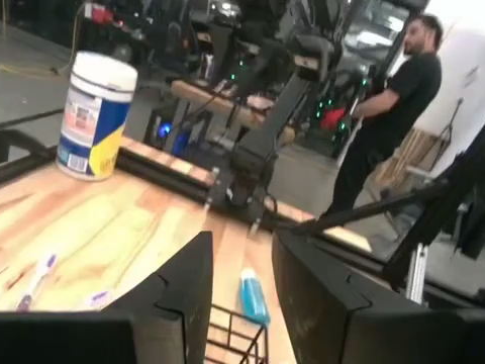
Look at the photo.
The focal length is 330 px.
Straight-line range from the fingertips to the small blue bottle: 37 centimetres.
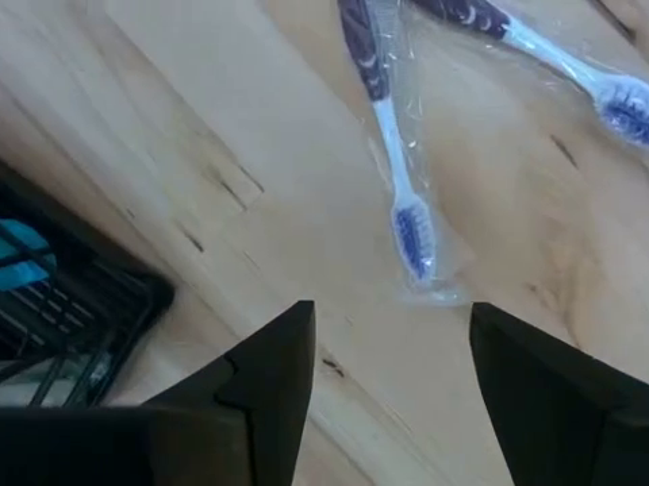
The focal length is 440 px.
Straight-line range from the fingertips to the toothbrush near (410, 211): 6 centimetres.
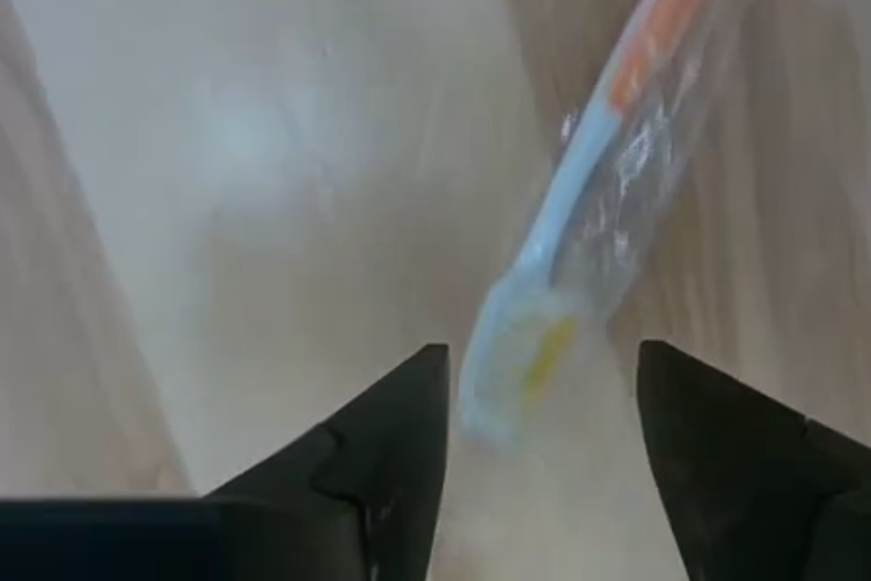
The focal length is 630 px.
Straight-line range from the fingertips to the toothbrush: 2 centimetres.
